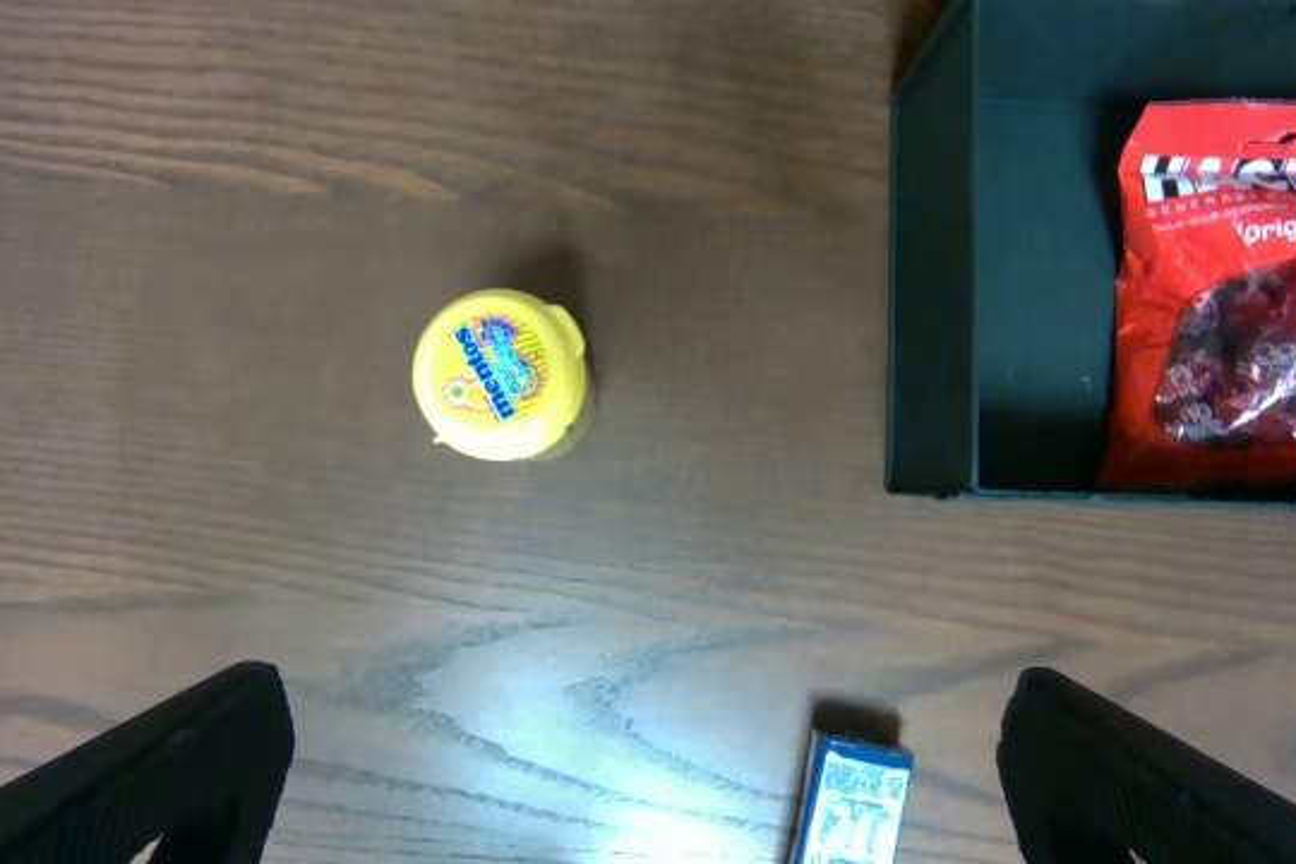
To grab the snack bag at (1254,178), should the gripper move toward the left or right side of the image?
Right.
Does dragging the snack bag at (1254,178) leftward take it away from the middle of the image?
No.
